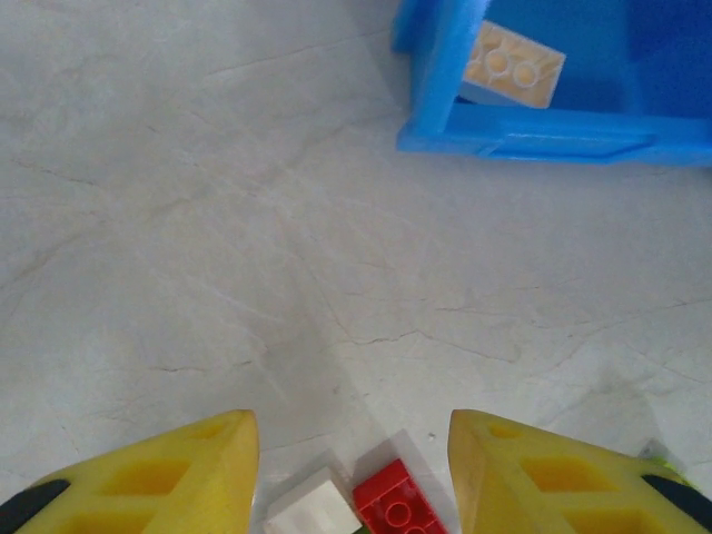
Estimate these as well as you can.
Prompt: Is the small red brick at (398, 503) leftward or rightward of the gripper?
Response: right

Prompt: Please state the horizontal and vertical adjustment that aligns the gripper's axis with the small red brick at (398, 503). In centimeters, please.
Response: 2.4cm right; 13.2cm down

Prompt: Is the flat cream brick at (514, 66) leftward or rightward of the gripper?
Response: right

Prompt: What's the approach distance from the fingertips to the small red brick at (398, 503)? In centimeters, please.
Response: 7.8cm

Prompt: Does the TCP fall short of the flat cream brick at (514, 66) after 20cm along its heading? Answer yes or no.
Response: no

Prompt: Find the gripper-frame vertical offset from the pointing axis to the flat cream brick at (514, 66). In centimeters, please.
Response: 6.8cm up

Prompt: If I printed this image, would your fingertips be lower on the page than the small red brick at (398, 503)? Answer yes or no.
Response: no

